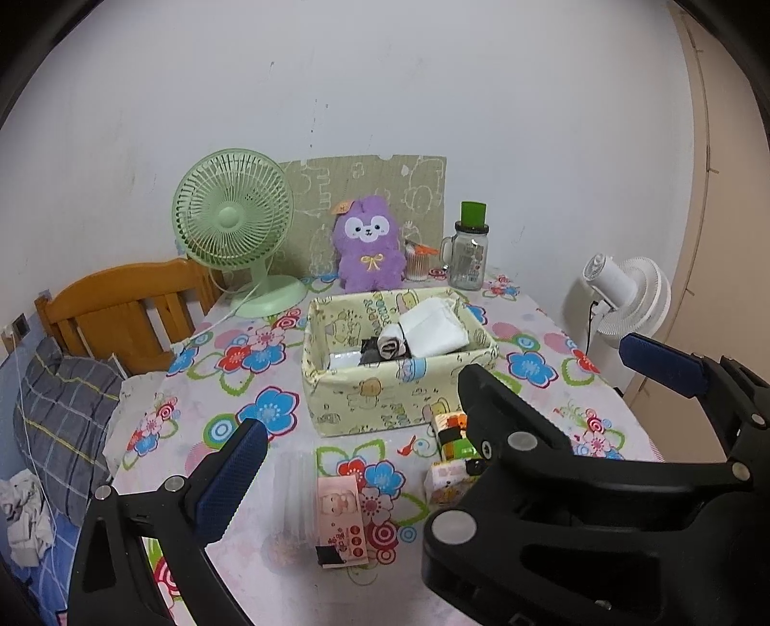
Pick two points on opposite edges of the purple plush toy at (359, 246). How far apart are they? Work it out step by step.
Physical span ≈ 12.6 cm
Endpoints: (338, 250), (397, 239)
Span in pixels = √((397 - 338)² + (250 - 239)²) = 60 px
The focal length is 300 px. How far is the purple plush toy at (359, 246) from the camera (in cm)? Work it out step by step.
Distance = focal length · physical span / span in pixels = 300 · 12.6 / 60 = 63.0 cm
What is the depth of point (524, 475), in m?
0.055
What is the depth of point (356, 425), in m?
0.307
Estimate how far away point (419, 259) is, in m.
0.636
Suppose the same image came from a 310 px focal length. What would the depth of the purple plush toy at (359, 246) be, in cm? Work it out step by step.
Distance = focal length · physical span / span in pixels = 310 · 12.6 / 60 = 65.1 cm
